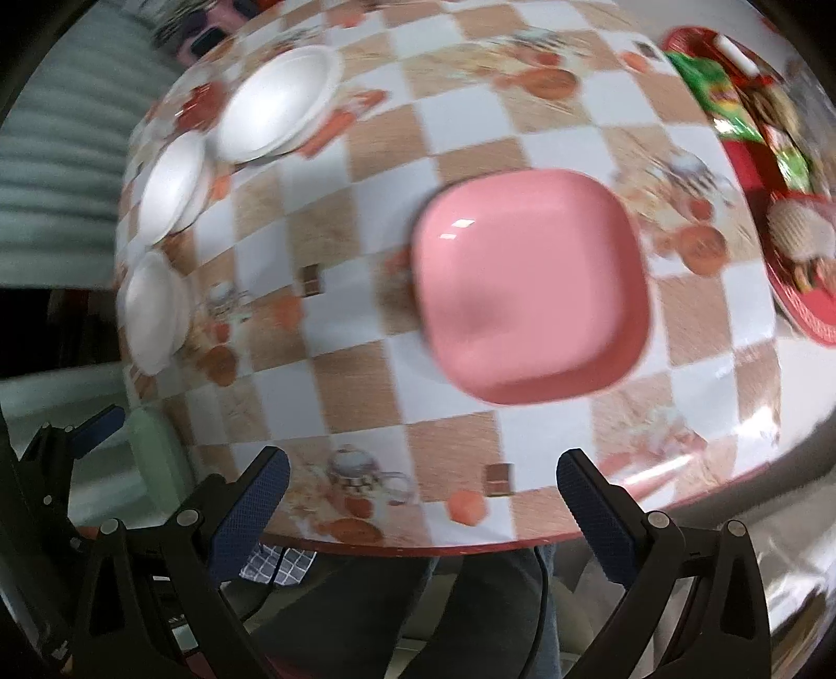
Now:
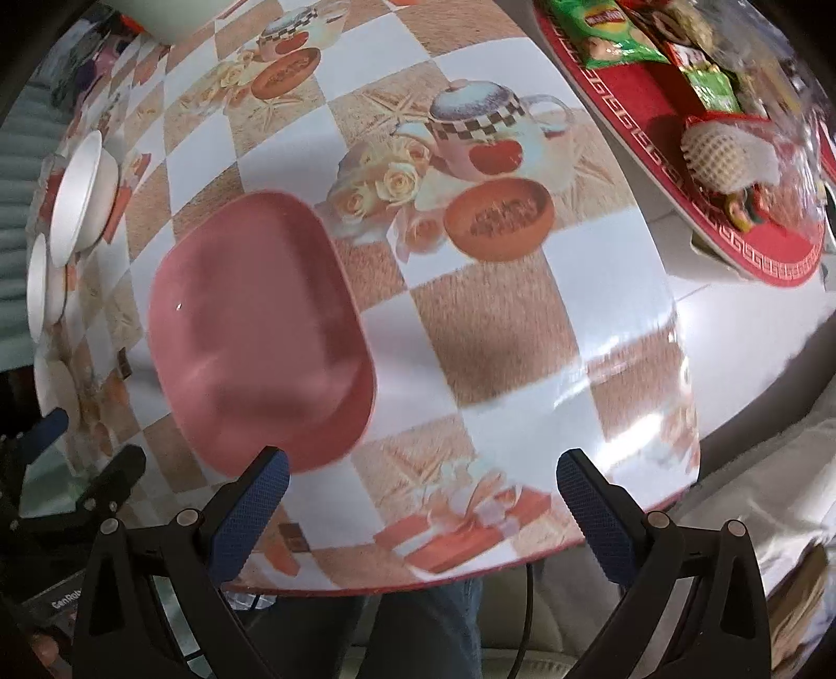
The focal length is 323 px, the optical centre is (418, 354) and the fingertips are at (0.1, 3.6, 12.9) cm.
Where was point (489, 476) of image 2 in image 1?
[677, 422]
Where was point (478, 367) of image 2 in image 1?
[684, 341]
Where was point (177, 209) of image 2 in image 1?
[439, 151]
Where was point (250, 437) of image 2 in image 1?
[509, 370]
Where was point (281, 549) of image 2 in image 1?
[473, 495]
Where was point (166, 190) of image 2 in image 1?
[420, 130]
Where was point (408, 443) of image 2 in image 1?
[634, 388]
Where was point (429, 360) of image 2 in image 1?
[660, 329]
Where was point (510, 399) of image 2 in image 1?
[697, 366]
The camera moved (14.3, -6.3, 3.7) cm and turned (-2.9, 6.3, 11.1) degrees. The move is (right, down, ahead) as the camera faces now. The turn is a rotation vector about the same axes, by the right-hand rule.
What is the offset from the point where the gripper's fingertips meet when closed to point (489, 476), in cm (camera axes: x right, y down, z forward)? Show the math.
In image 1: (677, 422)
Lens distortion: too large to triangulate
Depth by eye ≈ 17.1 cm
Right of the camera ≈ 4.1 cm
Down from the camera ≈ 7.0 cm
Offset = (right, down, depth) - fingertips = (4.1, 7.0, 17.1) - (0.1, 3.6, 12.9) = (4.0, 3.4, 4.2) cm
Would closing now pinch that exact spot? no
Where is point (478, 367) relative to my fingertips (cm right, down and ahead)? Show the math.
In image 1: (684, 341)
Lens distortion: too large to triangulate
Depth by eye ≈ 16.3 cm
Right of the camera = (x - centre x) * depth / focal length = (478 - 418) * 16.3 / 323 = 3.0 cm
Down from the camera = (y - centre y) * depth / focal length = (367 - 354) * 16.3 / 323 = 0.7 cm
Offset = (right, down, depth) - fingertips = (3.0, 0.7, 16.3) - (0.1, 3.6, 12.9) = (2.9, -2.9, 3.4) cm
Would closing now pinch that exact spot? no
